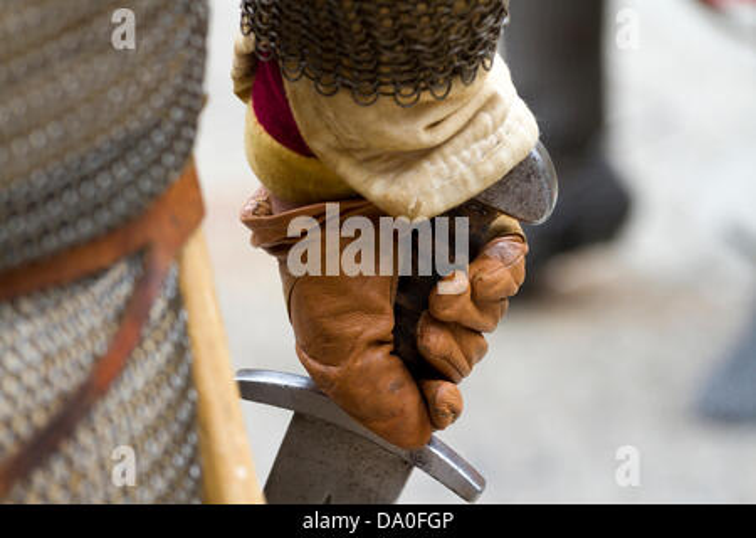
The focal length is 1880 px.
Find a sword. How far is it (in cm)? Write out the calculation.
Position in the image: (345, 443)
Edges: (301, 503), (546, 153)
Span in pixels = sqrt((546 - 301)**2 + (503 - 153)**2) = 427 px
Real span ~ 23.3 cm
Distance = focal length * real span / span in pixels = 1880 * 23.3 / 427 = 102.6 cm
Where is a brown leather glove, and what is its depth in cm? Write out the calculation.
Position in the image: (367, 328)
Edges: (246, 207), (461, 409)
Span in pixels = sqrt((461 - 246)**2 + (409 - 207)**2) = 295 px
Real span ~ 14.8 cm
Distance = focal length * real span / span in pixels = 1880 * 14.8 / 295 = 94.3 cm
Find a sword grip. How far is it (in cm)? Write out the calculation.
Position in the image: (425, 286)
Edges: (399, 355), (476, 200)
Span in pixels = sqrt((476 - 399)**2 + (355 - 200)**2) = 173 px
Real span ~ 8.9 cm
Distance = focal length * real span / span in pixels = 1880 * 8.9 / 173 = 96.7 cm
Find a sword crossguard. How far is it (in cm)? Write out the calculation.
Position in the image: (331, 414)
Edges: (239, 372), (484, 486)
Span in pixels = sqrt((484 - 239)**2 + (486 - 372)**2) = 270 px
Real span ~ 14.5 cm
Distance = focal length * real span / span in pixels = 1880 * 14.5 / 270 = 101.0 cm
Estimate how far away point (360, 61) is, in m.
0.877
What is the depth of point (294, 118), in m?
0.922
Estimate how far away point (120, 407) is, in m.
0.872
